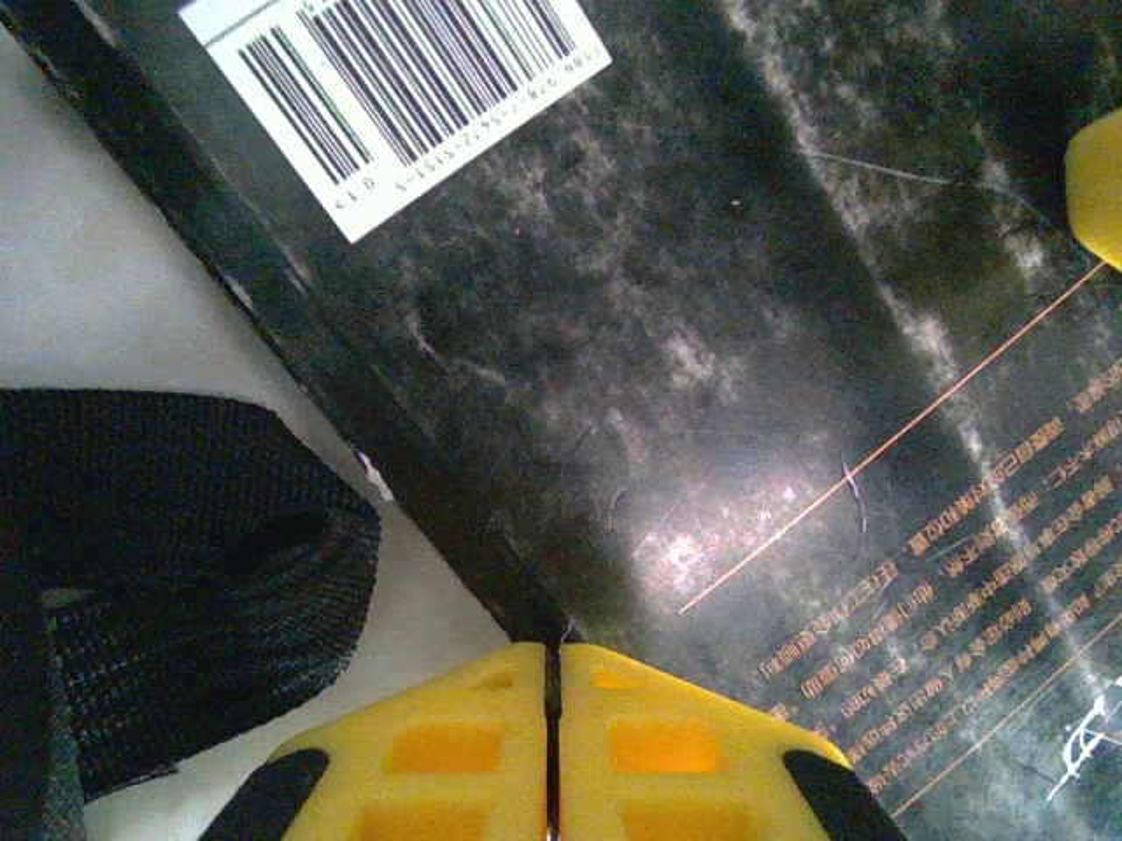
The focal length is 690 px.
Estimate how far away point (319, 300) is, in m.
0.088
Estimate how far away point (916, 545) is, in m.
0.111
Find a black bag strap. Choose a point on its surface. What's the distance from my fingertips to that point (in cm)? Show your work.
Where the fingertips would meet: at (555, 677), depth ≈ 9.4 cm
Black bag strap: at (193, 552), depth ≈ 8.4 cm
Forward = object depth − fingertip depth = 8.4 − 9.4 = -1.0 cm
Right of the fingertips ≈ -4.4 cm
Down from the fingertips ≈ -1.9 cm
Total distance = √(forward² + right² + down²) = √((-1.0)² + (-4.4)² + (-1.9)²) = 4.9 cm
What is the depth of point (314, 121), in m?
0.086
